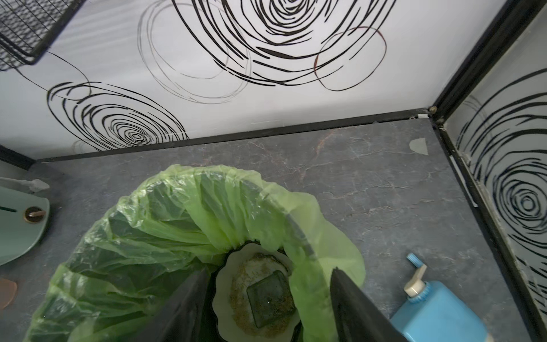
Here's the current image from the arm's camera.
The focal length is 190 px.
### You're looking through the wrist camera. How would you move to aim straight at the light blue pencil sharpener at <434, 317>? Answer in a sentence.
Relative to where the gripper currently aims, the light blue pencil sharpener at <434, 317> lies 19.4 centimeters right and 15.6 centimeters down.

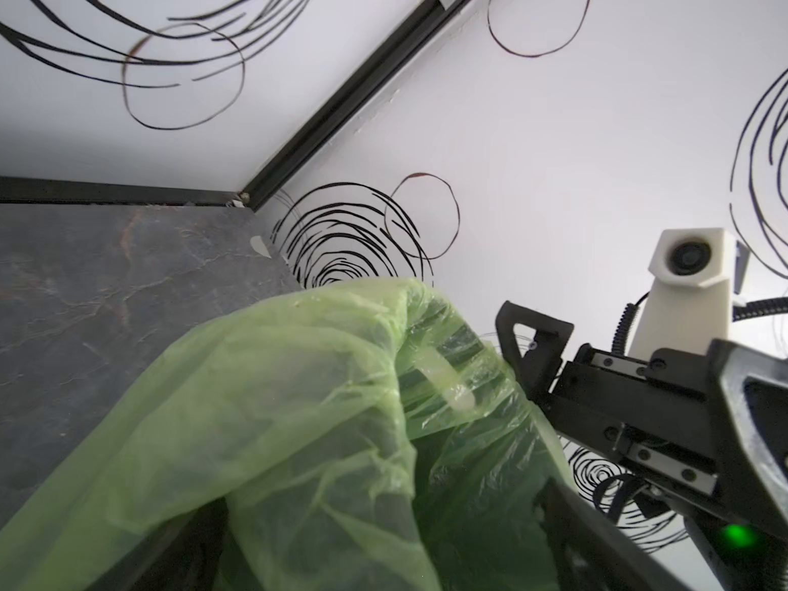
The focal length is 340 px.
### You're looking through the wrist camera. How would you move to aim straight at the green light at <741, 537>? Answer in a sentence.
Relative to where the gripper currently aims, the green light at <741, 537> lies 22.5 centimeters right and 12.8 centimeters down.

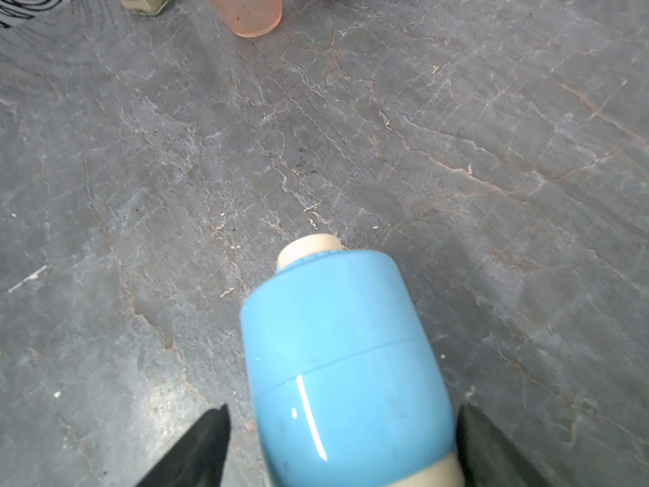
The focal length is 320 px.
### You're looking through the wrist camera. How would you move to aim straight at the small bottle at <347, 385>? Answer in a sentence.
Relative to where the gripper currently aims, the small bottle at <347, 385> lies 0.1 centimeters right and 2.1 centimeters up.

